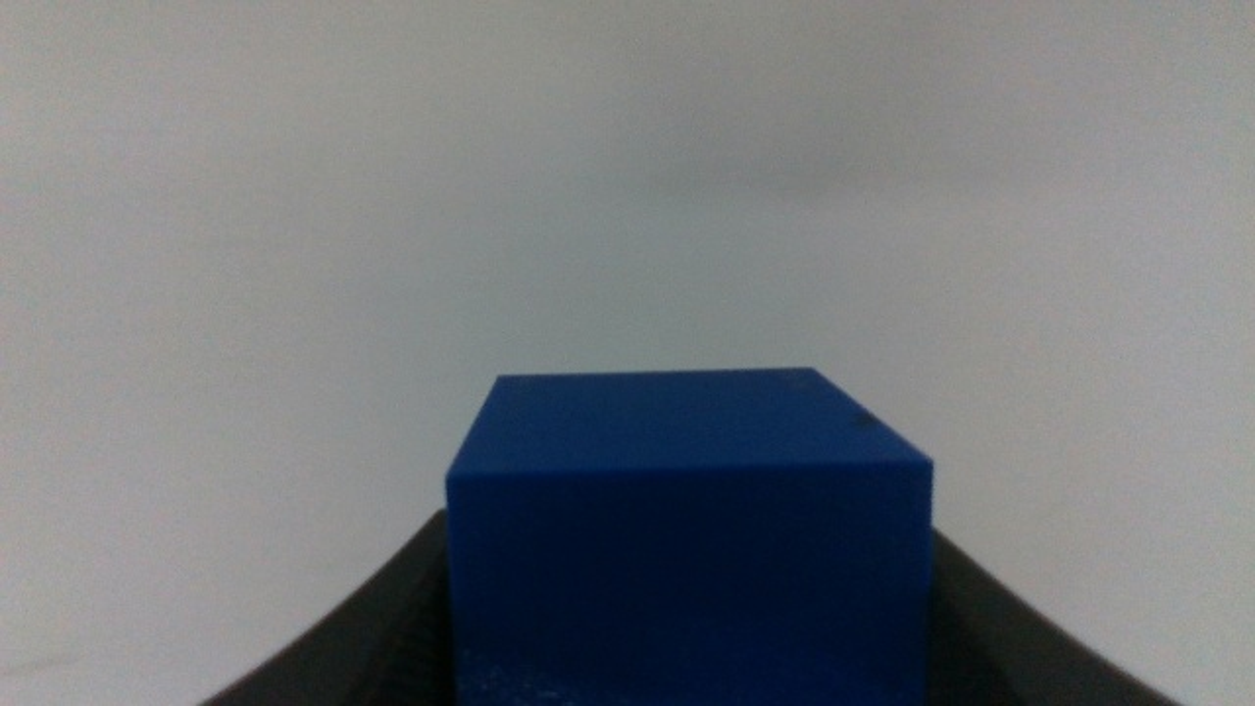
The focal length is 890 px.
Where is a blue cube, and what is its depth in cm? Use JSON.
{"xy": [691, 508], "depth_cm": 10.7}
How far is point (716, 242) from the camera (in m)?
0.256
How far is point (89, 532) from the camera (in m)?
0.249
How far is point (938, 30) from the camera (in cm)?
25.4
